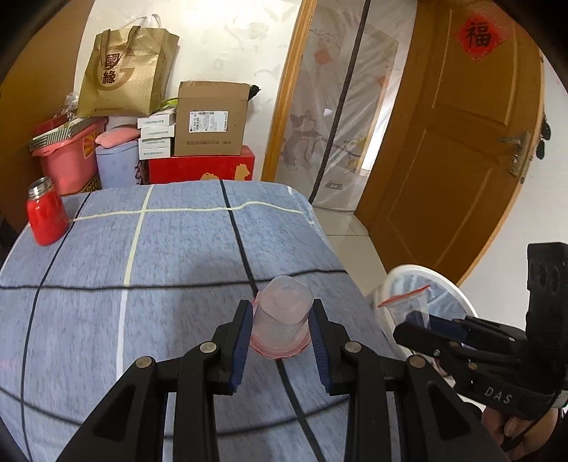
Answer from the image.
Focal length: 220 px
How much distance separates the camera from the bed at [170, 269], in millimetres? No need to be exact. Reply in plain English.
I'd say 246 mm.

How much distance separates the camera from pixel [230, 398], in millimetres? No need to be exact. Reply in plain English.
I'd say 152 mm.

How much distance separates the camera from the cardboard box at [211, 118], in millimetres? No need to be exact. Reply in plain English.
I'd say 605 mm.

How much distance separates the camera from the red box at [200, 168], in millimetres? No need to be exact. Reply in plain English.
I'd say 704 mm.

